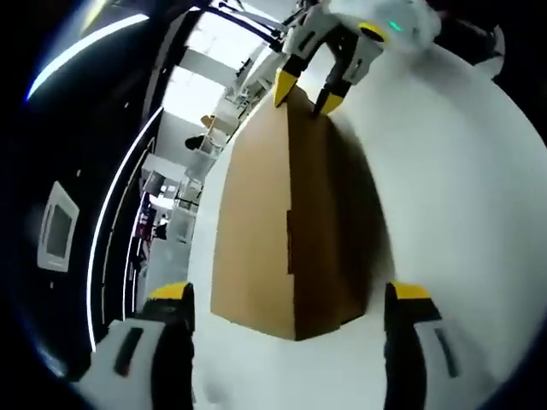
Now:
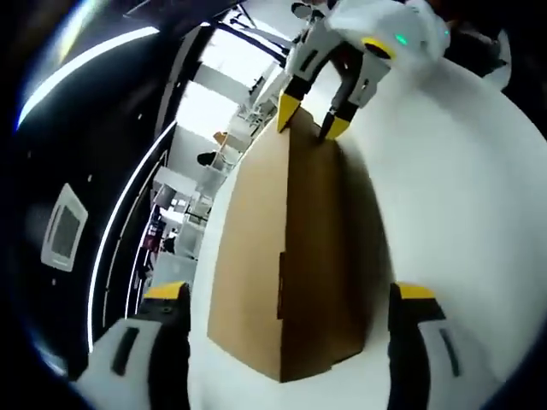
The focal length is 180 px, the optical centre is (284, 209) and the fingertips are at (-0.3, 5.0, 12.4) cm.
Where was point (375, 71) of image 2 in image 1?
[369, 52]
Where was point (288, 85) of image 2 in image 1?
[286, 63]
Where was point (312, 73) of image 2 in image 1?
[309, 53]
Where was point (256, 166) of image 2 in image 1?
[253, 140]
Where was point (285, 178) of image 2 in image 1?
[285, 150]
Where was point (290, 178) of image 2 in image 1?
[290, 150]
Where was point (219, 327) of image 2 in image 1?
[223, 302]
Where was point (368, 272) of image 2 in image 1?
[366, 242]
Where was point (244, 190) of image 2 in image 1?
[241, 163]
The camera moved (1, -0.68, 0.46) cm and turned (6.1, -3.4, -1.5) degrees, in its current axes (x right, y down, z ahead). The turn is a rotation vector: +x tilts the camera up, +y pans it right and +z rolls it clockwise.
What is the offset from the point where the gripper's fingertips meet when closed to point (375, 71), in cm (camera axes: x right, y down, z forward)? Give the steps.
In image 1: (369, 52)
Lens distortion: too large to triangulate
Depth by eye ≈ 13.2 cm
Right of the camera ≈ 9.9 cm
Down from the camera ≈ -15.0 cm
Offset = (right, down, depth) - fingertips = (9.9, -15.0, 13.2) - (-0.3, 5.0, 12.4) = (10.2, -20.0, 0.8) cm
Would closing now pinch that exact spot? no
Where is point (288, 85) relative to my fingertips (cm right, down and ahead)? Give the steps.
In image 1: (286, 63)
Lens distortion: large, but it has little effect on this depth
With the camera's turn undone = (286, 63) rotated by (-6.1, 3.4, 1.5) degrees = (299, 92)
Shift in x = 299 - 288 = 11 px
Pixels from centre = 299 - 284 = 15 px
Depth = (focal length · move right - pixels from centre · move ahead) / shift = (180 · 1 - 15 · 0.46) / 11 = (180 - 6.9) / 11 = 173.1 / 11 = 15.7 cm
Right of the camera ≈ 0.4 cm
Down from the camera ≈ -13.1 cm
Offset = (right, down, depth) - fingertips = (0.4, -13.1, 15.7) - (-0.3, 5.0, 12.4) = (0.7, -18.1, 3.3) cm
Would closing now pinch that exact spot? no
